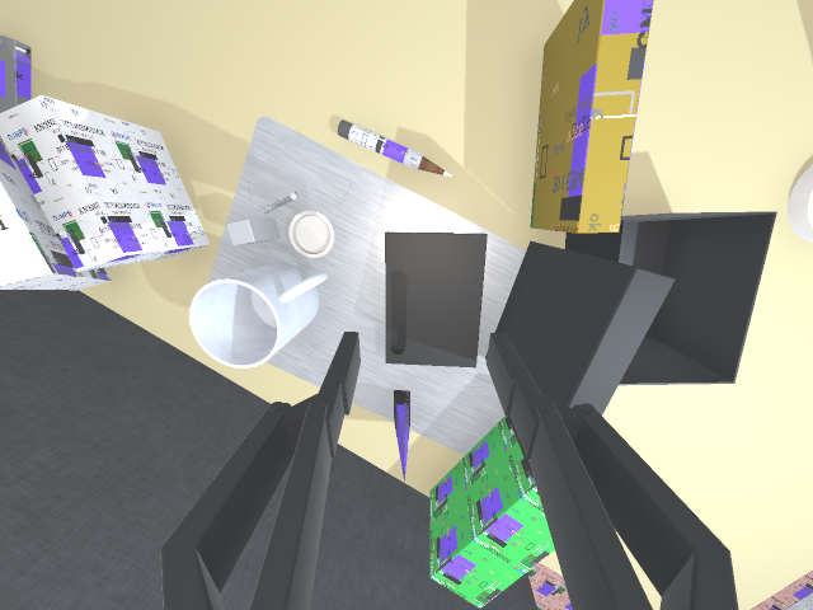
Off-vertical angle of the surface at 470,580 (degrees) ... 90°
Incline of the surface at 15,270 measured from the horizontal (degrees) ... 41°
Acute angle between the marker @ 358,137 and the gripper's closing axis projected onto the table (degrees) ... 22°
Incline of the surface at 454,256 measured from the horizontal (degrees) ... 0°
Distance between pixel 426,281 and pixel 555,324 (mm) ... 144 mm
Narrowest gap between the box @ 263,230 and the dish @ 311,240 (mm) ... 14 mm
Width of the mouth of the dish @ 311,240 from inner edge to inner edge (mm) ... 42 mm
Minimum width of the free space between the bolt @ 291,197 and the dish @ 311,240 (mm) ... 14 mm
